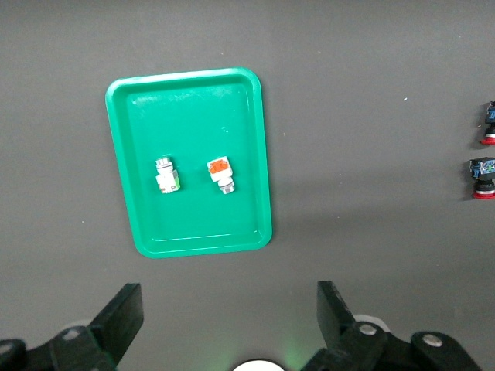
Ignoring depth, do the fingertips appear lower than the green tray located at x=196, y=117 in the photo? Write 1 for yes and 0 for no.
1.
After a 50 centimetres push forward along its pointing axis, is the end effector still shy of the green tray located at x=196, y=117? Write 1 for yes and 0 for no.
0
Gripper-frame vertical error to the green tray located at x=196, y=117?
15.6 centimetres up.
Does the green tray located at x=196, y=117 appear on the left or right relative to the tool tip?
Left.
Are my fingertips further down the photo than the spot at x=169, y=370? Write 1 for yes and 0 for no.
0.
